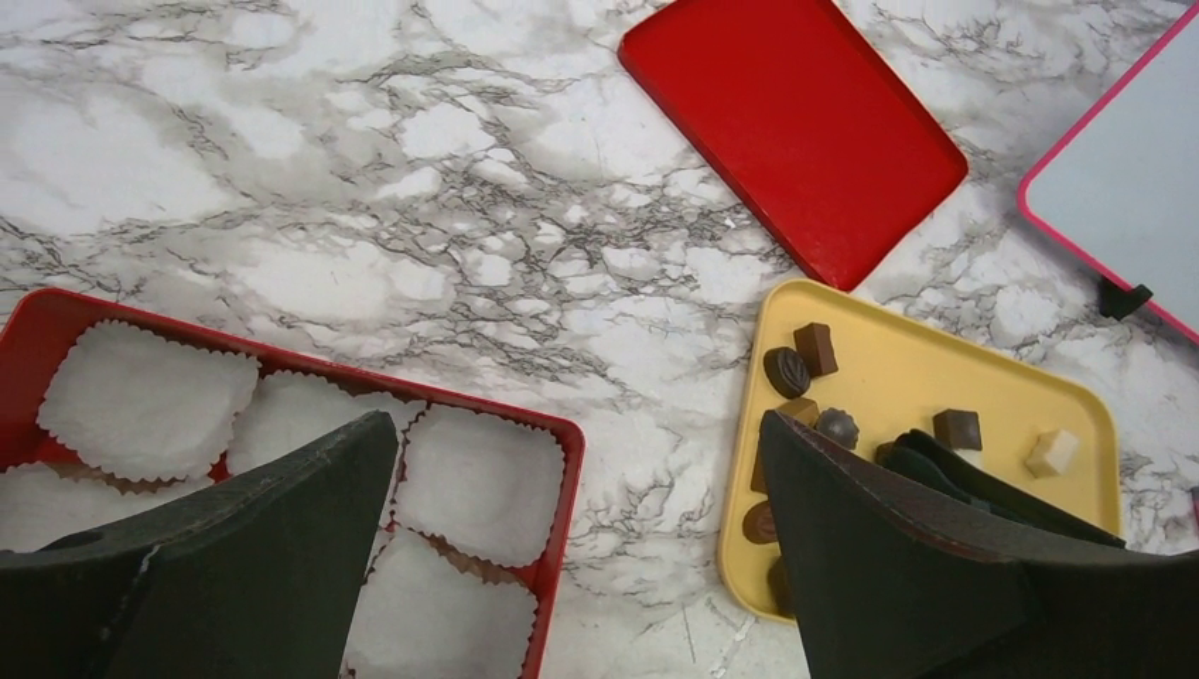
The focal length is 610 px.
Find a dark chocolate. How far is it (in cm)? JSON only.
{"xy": [955, 423], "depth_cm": 41.6}
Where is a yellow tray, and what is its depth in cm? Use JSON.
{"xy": [914, 374], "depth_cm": 43.9}
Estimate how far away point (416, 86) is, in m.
0.40
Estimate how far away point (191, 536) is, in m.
0.07
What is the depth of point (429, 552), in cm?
31.0
